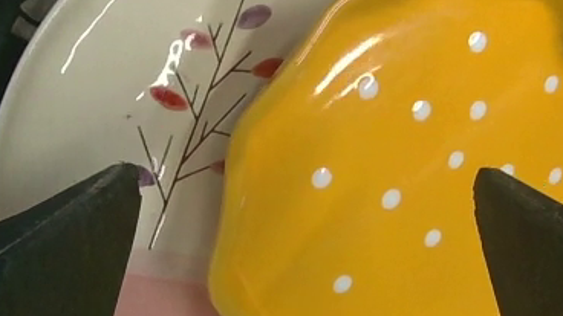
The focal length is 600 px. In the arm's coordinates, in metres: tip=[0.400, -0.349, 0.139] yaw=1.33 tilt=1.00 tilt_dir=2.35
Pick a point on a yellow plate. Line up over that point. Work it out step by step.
Yellow plate: at (453, 69)
Where the gripper would land: (187, 149)
Gap right in the image ≈ 0.091 m
Gap up in the image ≈ 0.027 m
Image right, in the arm's axes = (cos(yaw), sin(yaw)) = (cos(1.33), sin(1.33)) = (0.238, 0.971)
Image up, in the arm's axes = (-sin(yaw), cos(yaw)) = (-0.971, 0.238)
Move = gap right × image right + gap up × image up = 0.091 × (0.238, 0.971) + 0.027 × (-0.971, 0.238) = (-0.005, 0.095) m
New position = tip + move = (0.400, -0.349) + (-0.005, 0.095) = (0.395, -0.254) m
Distance to move = √((-0.005)² + 0.095²) = 0.095 m
Lined up before the move (within 0.02 m)? 0.095 ≥ 0.02, so no
